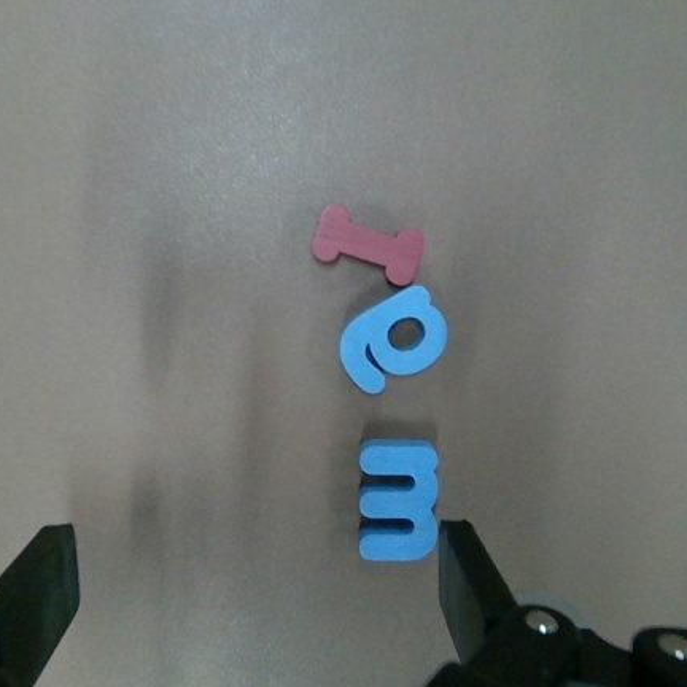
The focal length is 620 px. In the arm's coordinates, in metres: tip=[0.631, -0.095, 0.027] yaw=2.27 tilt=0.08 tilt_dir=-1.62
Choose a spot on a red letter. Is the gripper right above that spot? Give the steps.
Red letter: at (368, 244)
Spot straight below the gripper: (270, 487)
Gap right in the picture ≈ 0.032 m
Gap up in the picture ≈ 0.077 m
Picture right, in the arm's axes = (cos(yaw), sin(yaw)) = (cos(2.27), sin(2.27)) = (-0.644, 0.765)
Picture up, in the arm's axes = (-sin(yaw), cos(yaw)) = (-0.765, -0.644)
Move = gap right × picture right + gap up × picture up = 0.032 × (-0.644, 0.765) + 0.077 × (-0.765, -0.644) = (-0.080, -0.025) m
Target = tip + move = (0.631, -0.095) + (-0.080, -0.025) = (0.551, -0.120) m
Distance to move = √((-0.080)² + (-0.025)²) = 0.084 m
Lined up (within 0.02 m)? 0.084 ≥ 0.02, so no
